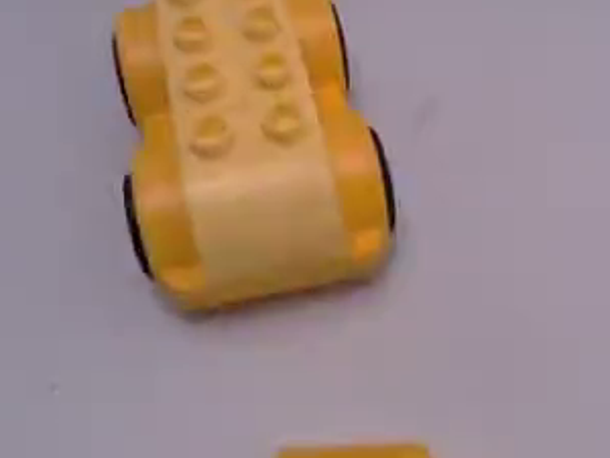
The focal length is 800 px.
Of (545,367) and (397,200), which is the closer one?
(545,367)

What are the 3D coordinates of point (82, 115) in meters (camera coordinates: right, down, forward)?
(-0.062, -0.032, 0.239)

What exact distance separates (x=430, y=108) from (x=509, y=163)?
0.096 feet

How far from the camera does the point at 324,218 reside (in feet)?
0.59

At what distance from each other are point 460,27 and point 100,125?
4.38 inches

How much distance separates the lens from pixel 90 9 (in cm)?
26.3

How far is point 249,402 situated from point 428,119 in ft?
0.32

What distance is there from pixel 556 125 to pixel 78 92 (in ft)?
0.45

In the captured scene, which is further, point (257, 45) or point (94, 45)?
point (94, 45)

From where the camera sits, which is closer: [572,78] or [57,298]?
[57,298]

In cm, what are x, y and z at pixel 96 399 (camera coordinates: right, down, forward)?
(-4.8, 4.0, 19.0)

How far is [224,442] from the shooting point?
0.18m

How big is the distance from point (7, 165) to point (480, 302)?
0.13 m

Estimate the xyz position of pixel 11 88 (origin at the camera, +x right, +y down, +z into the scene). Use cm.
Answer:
(-8.4, -4.0, 24.7)

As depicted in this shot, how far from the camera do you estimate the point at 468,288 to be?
0.20 metres

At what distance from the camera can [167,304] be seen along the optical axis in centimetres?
20.3

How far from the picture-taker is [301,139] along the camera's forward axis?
18.2cm

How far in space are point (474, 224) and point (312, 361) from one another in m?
0.06

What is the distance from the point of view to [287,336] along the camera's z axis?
0.640 ft

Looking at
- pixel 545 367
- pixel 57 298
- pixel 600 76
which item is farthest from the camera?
pixel 600 76

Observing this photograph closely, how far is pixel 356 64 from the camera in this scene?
0.24 m

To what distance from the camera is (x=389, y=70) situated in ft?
0.79

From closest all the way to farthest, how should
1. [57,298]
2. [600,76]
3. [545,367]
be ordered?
[545,367], [57,298], [600,76]
